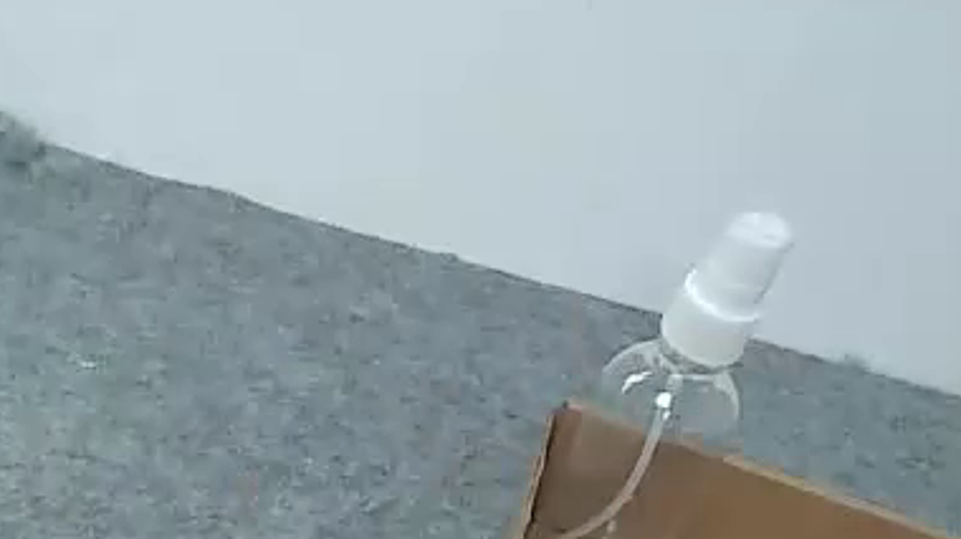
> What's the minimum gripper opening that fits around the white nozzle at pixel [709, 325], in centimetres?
2.0 centimetres
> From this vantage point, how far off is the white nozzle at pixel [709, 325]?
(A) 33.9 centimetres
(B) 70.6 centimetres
A
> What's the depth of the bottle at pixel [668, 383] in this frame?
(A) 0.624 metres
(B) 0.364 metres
B
